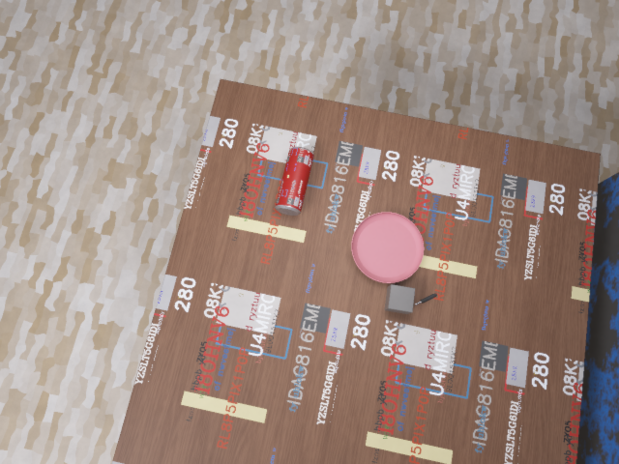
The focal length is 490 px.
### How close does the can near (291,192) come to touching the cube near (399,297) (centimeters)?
22.8

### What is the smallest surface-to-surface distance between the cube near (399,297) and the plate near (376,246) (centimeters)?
0.6

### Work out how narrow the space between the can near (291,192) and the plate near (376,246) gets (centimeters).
11.5

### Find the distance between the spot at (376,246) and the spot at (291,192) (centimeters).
20.5

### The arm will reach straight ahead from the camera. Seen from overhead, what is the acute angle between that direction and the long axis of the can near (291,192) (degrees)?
10

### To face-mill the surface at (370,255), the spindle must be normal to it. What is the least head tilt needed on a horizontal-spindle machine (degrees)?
90

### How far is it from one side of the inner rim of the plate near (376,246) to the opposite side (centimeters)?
14.3

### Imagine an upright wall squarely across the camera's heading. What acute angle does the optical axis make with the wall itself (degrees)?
14

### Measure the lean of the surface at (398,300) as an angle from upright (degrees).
90

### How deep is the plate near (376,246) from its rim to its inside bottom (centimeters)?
1.3

